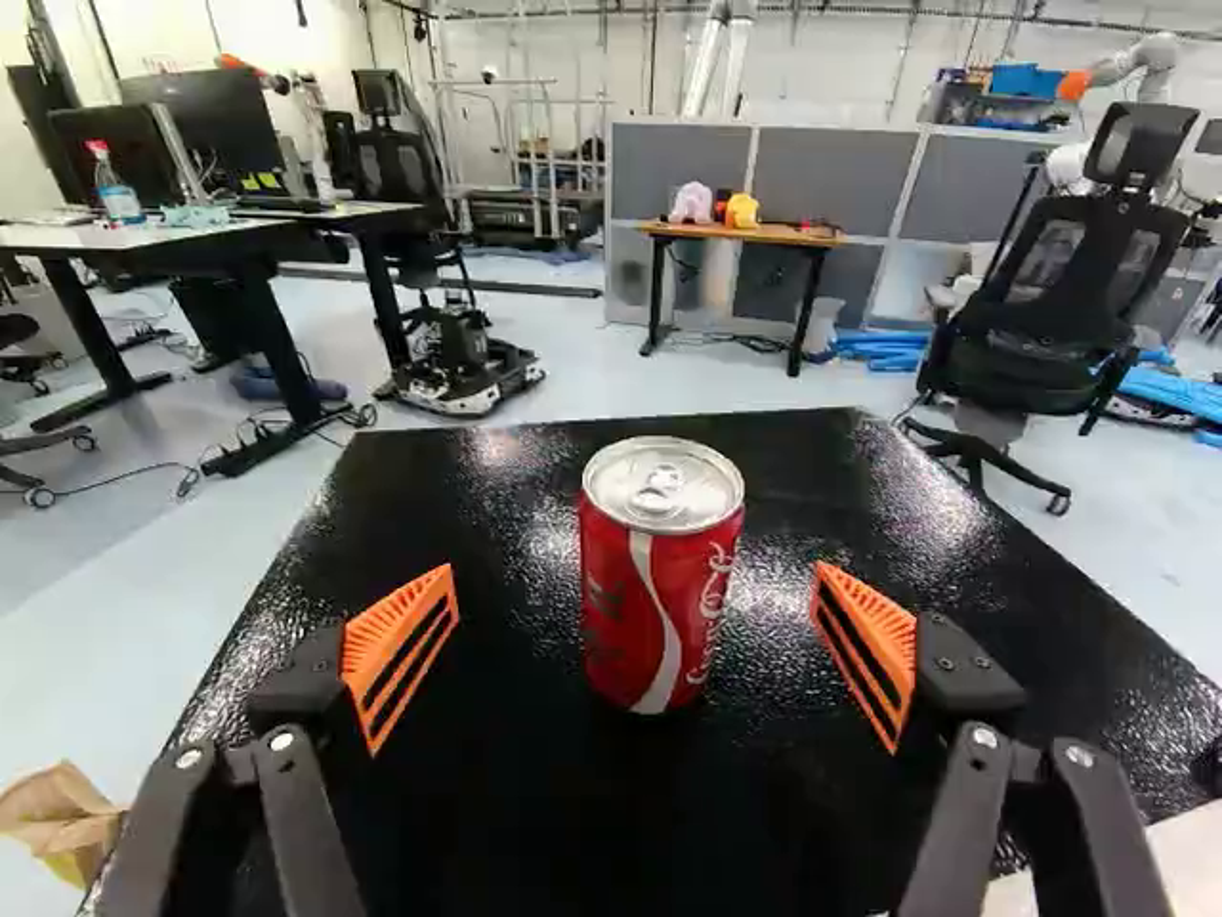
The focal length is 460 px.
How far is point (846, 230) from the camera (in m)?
2.607
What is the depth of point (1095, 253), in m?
1.177
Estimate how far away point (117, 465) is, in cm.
171.4
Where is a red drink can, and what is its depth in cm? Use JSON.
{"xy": [659, 514], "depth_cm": 14.6}
